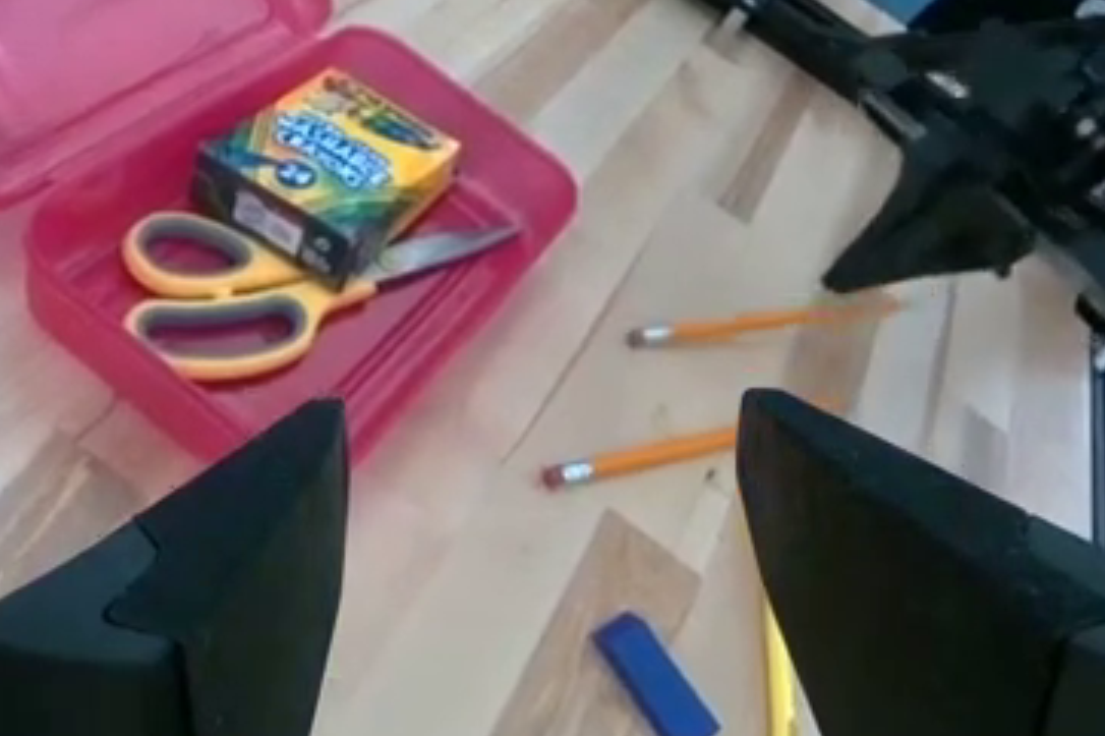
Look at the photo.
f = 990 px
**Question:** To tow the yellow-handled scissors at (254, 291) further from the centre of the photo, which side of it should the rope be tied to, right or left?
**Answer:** left

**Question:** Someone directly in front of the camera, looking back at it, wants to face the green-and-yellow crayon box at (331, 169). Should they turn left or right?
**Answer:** right

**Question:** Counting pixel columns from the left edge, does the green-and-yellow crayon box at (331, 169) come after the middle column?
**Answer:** no

